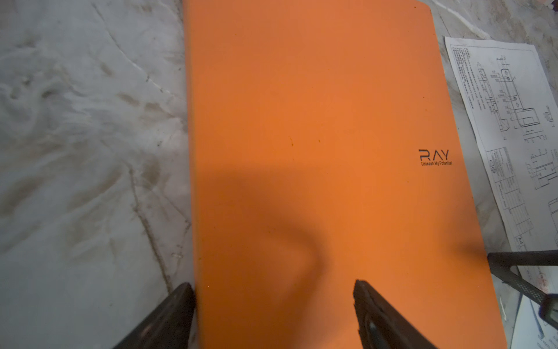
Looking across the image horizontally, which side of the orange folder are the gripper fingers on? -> Left
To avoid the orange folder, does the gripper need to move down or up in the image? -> Down
